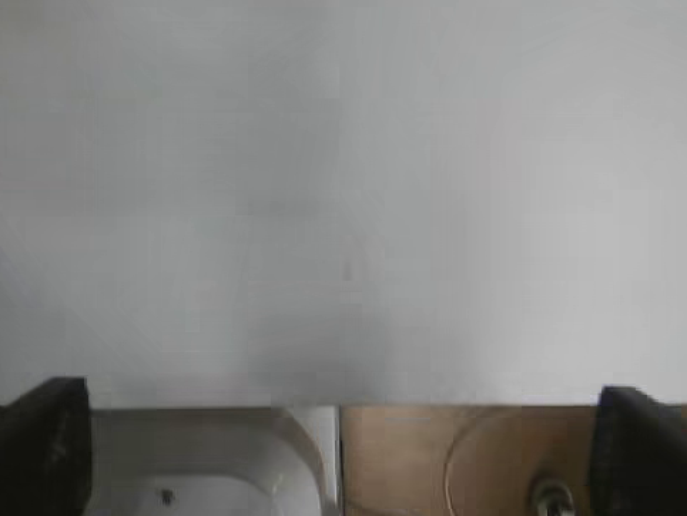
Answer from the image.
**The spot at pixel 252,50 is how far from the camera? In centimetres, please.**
about 28.0 centimetres

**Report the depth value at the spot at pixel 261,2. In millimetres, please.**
about 275 millimetres

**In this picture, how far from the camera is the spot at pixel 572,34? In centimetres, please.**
about 28.0 centimetres

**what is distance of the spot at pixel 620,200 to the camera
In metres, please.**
about 0.298 metres

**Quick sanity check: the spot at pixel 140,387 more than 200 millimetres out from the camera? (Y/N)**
Y

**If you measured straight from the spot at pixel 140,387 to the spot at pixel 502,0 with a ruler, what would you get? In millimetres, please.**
about 215 millimetres

